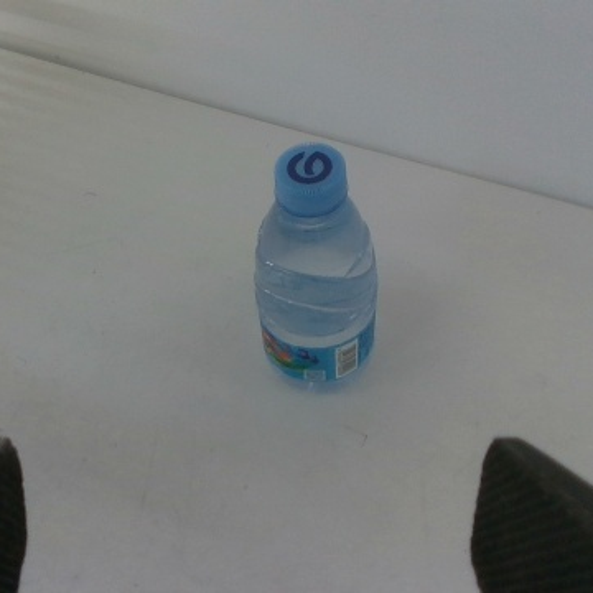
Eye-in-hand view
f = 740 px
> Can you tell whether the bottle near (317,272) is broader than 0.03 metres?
yes
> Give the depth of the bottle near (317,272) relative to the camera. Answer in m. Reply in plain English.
The estimated depth of the bottle near (317,272) from the camera is 0.348 metres.
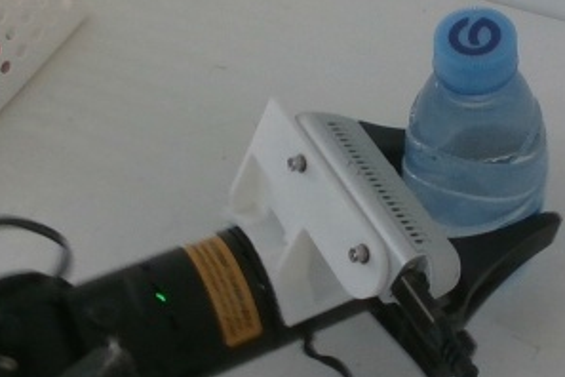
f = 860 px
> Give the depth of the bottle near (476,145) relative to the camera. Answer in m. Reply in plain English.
The estimated depth of the bottle near (476,145) from the camera is 0.343 metres.
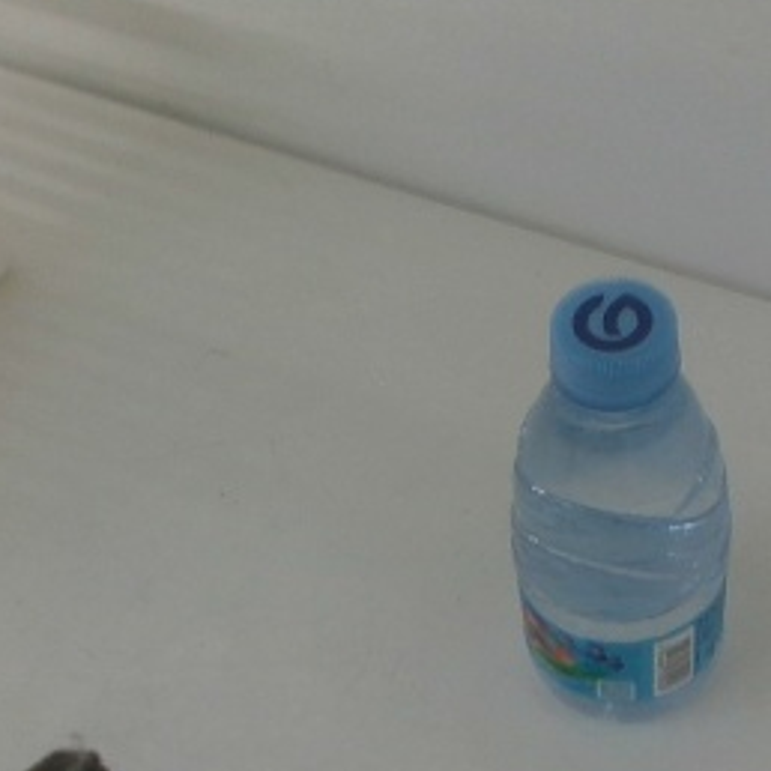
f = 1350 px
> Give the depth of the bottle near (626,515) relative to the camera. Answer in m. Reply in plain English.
The estimated depth of the bottle near (626,515) from the camera is 0.353 metres.
